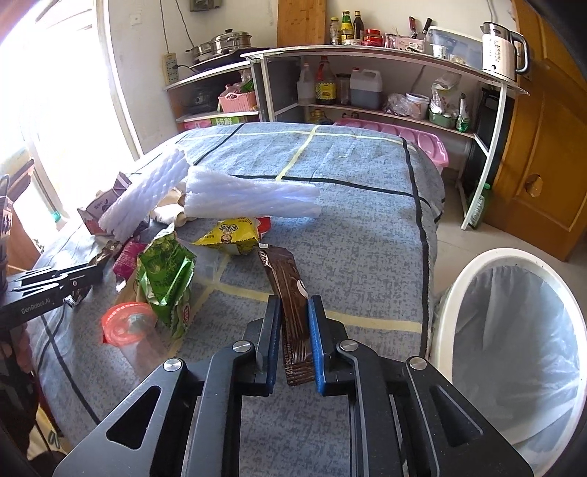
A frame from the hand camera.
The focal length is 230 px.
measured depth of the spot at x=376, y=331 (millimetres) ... 127
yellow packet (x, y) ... x=231, y=235
